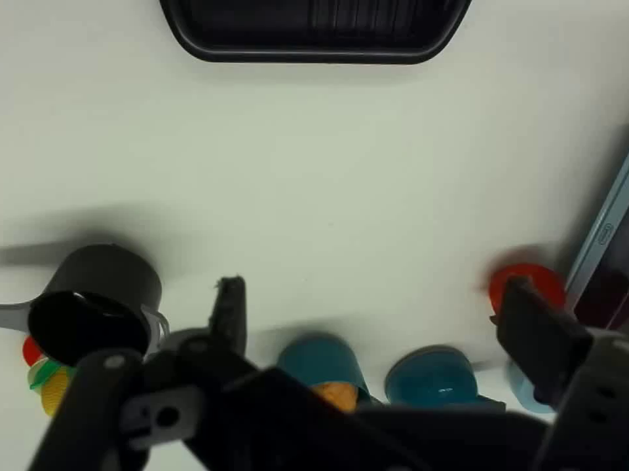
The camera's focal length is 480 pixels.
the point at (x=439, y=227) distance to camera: 56.1 cm
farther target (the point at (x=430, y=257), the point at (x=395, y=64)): The point at (x=430, y=257)
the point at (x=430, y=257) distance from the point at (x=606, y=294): 19.4 cm
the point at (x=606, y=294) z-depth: 56.4 cm
